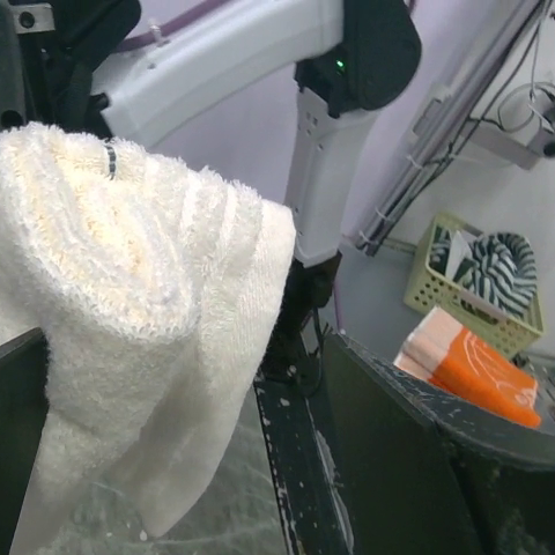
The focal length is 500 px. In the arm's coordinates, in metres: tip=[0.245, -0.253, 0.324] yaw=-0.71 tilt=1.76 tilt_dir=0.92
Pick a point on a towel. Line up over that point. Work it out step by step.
Towel: pixel (131, 251)
Where the gripper would land: (189, 339)
Offset right in the picture ~ -0.024 m
Offset up in the picture ~ -0.002 m
Picture right, in the arm's axes = (cos(yaw), sin(yaw)) = (cos(-0.71), sin(-0.71)) = (0.758, -0.652)
Picture up, in the arm's axes = (-sin(yaw), cos(yaw)) = (0.652, 0.758)
Move = offset right * picture right + offset up * picture up = -0.024 * (0.758, -0.652) + (-0.002) * (0.652, 0.758) = (-0.019, 0.014) m
New position = tip + move = (0.245, -0.253) + (-0.019, 0.014) = (0.226, -0.239) m
Length of the move = sqrt((-0.019)**2 + 0.014**2) = 0.024 m
Already lined up (within 0.02 m)? 0.024 >= 0.02, so no
